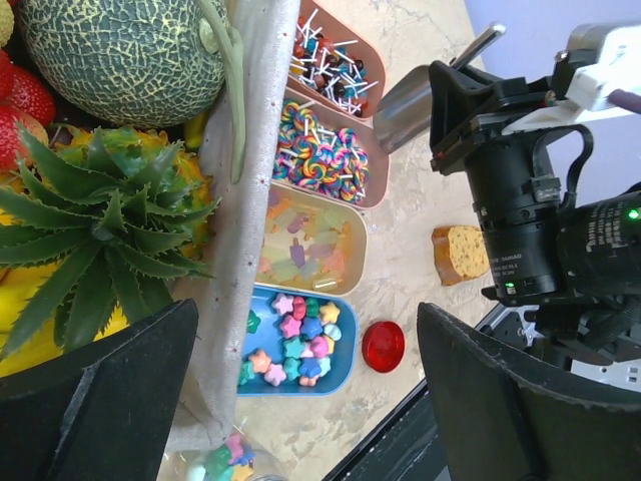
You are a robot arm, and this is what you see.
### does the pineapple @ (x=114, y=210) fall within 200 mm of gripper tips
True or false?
true

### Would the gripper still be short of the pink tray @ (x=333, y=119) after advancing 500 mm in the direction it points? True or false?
false

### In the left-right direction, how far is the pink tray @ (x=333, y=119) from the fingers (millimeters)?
right by 17 mm

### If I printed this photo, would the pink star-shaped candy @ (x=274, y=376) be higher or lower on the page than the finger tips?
lower

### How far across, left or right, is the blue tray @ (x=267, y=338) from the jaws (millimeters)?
left by 53 mm

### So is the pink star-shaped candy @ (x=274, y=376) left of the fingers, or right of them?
left

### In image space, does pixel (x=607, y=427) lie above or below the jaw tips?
below

